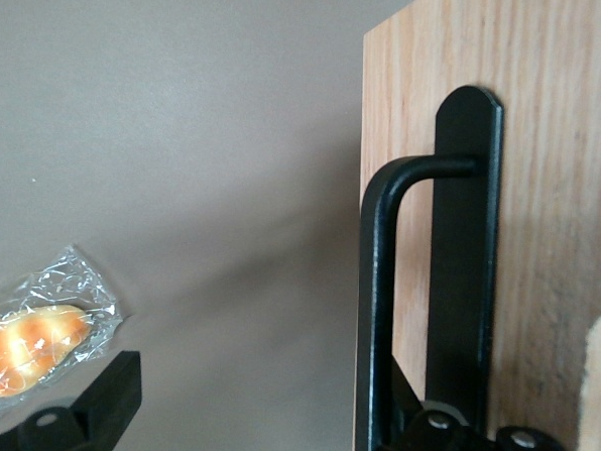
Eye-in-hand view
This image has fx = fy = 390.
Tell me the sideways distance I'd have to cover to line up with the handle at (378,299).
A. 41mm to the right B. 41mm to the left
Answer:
A
